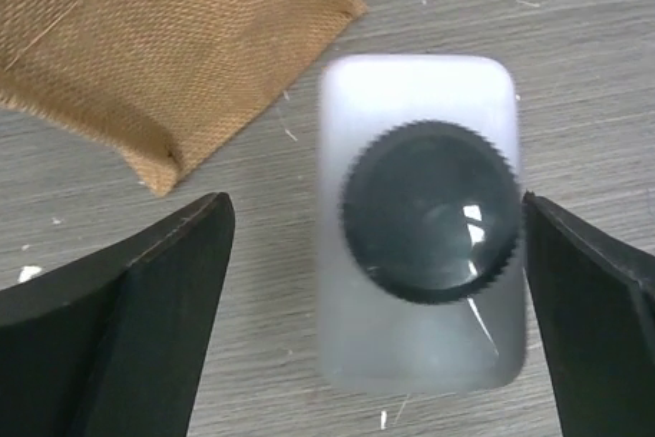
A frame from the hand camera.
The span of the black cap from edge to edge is 3 centimetres.
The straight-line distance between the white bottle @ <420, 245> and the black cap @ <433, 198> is 1 centimetre.
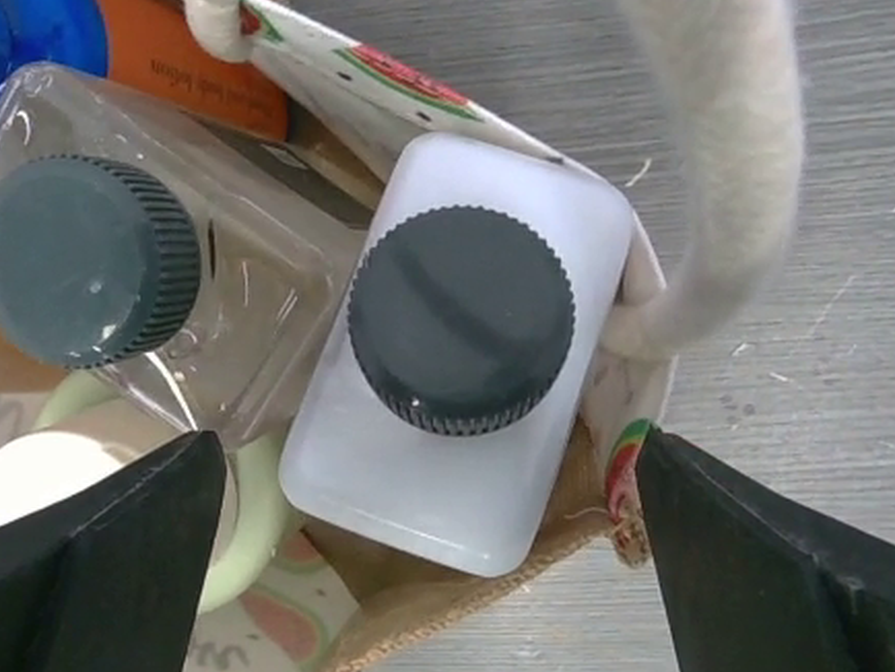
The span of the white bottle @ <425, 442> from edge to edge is 5 centimetres.
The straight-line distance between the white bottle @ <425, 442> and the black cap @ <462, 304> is 3 centimetres.
